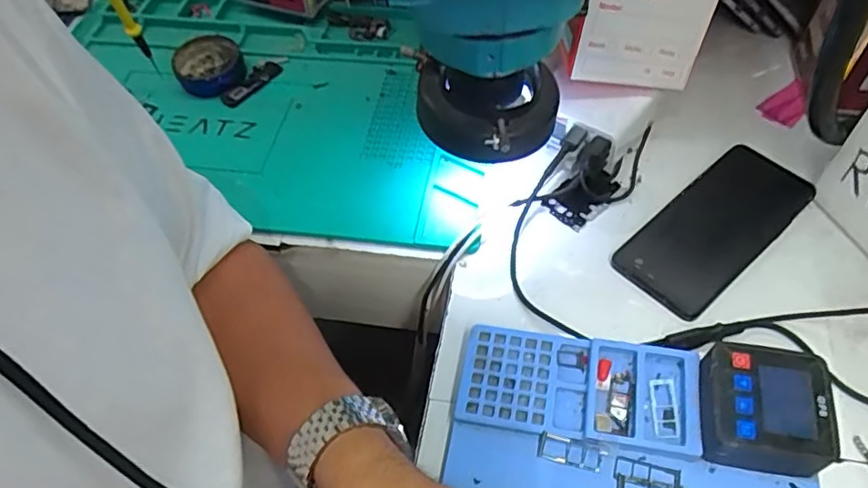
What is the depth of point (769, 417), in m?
0.335
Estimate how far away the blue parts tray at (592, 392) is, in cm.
37.3
